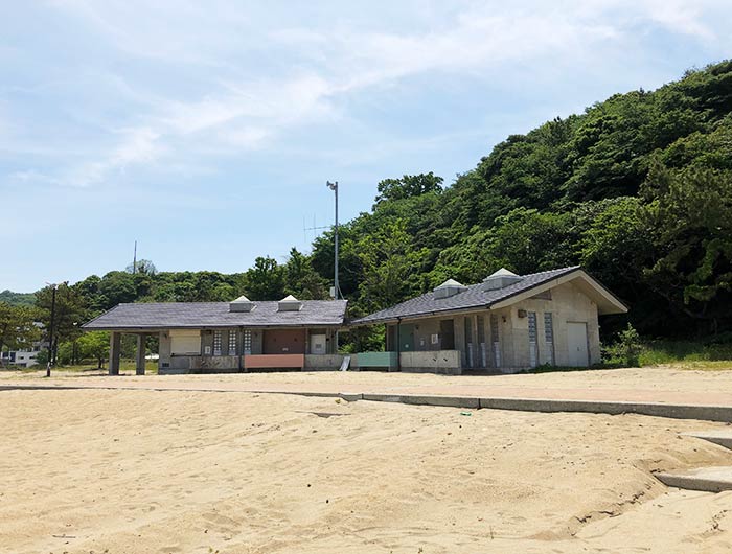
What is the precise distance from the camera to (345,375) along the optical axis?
2188 centimetres

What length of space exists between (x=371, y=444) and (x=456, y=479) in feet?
6.12

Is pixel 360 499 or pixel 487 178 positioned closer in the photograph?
pixel 360 499

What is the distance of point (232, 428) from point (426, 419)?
125 inches

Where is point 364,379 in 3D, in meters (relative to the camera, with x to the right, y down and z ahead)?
(-0.05, 3.26, 18.50)

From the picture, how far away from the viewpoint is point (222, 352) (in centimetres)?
3250

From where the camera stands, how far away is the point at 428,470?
6051 millimetres

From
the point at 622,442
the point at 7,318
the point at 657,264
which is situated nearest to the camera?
the point at 622,442

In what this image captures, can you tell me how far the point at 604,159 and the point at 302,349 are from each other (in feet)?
96.8

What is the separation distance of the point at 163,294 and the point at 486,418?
7627 cm

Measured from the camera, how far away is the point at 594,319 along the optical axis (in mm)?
25219

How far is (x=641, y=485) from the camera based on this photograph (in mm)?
5387

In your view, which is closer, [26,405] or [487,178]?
[26,405]

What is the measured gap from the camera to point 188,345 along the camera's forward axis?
32.4 metres

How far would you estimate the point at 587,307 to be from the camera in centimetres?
2506

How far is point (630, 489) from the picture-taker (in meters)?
5.28

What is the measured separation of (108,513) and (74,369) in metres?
41.5

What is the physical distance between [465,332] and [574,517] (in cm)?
2035

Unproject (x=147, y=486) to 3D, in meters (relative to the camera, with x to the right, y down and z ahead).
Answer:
(-2.38, 2.29, 6.38)

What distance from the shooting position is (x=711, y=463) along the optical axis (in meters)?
5.96

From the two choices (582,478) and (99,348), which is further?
(99,348)

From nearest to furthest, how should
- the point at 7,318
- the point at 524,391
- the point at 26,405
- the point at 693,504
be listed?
the point at 693,504 < the point at 524,391 < the point at 26,405 < the point at 7,318

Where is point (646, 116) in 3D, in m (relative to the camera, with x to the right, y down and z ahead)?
(22.38, -12.79, 46.53)
